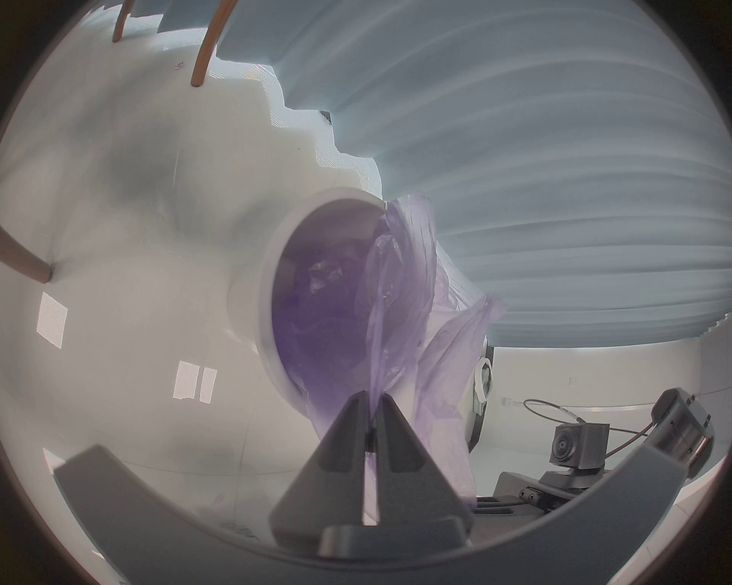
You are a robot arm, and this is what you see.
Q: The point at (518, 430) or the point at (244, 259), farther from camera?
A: point at (518, 430)
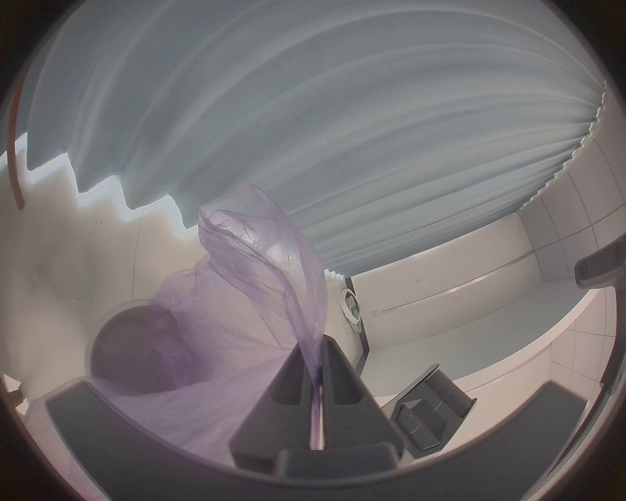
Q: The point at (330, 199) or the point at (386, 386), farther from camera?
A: point at (386, 386)
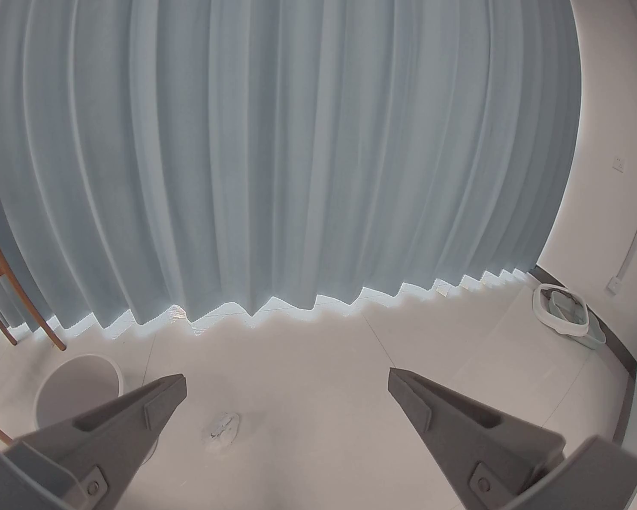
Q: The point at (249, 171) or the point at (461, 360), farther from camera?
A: point at (461, 360)
